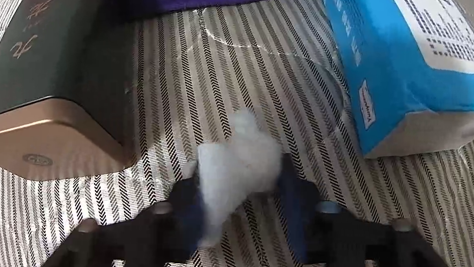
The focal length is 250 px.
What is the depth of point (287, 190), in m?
0.09
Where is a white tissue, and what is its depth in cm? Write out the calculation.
Location: (238, 167)
Opposite edges: (197, 150), (245, 199)
Apparent size = √((245 - 197)² + (199 - 150)²) = 69 px
Real size ≈ 2.9 cm
Depth = focal length · real size / apparent size = 250 · 2.9 / 69 = 10.5 cm
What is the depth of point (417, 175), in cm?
12.3
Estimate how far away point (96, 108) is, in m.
0.10
